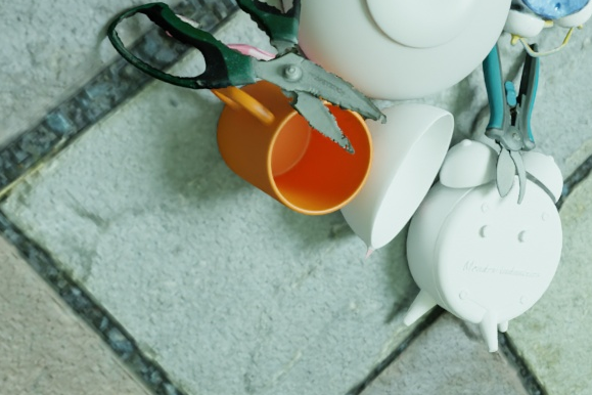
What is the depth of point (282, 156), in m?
0.604
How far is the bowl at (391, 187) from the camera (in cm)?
70.1
